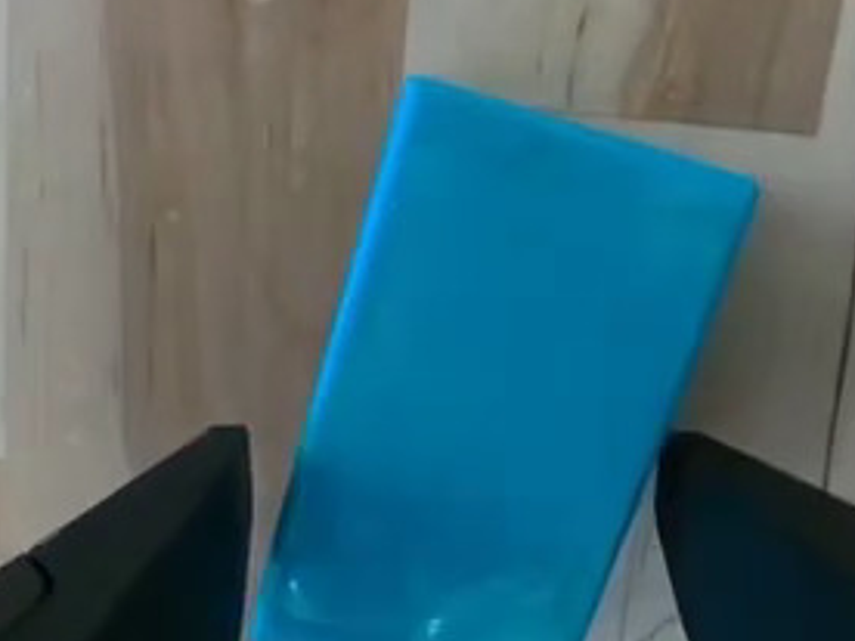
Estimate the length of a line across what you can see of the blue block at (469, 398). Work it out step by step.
Real size ≈ 3.2 cm
Opposite edges: (328, 357), (655, 453)
Apparent size = √((655 − 328)² + (453 − 357)²) = 341 px
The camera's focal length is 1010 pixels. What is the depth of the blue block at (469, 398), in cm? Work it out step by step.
Depth = focal length × real size ÷ apparent size = 1010 × 3.2 ÷ 341 = 9.5 cm
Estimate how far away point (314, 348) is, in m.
0.112
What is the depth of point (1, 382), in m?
0.117
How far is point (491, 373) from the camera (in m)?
0.094
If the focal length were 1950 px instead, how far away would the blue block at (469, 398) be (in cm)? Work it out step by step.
Depth = focal length × real size ÷ apparent size = 1950 × 3.2 ÷ 341 = 18.3 cm
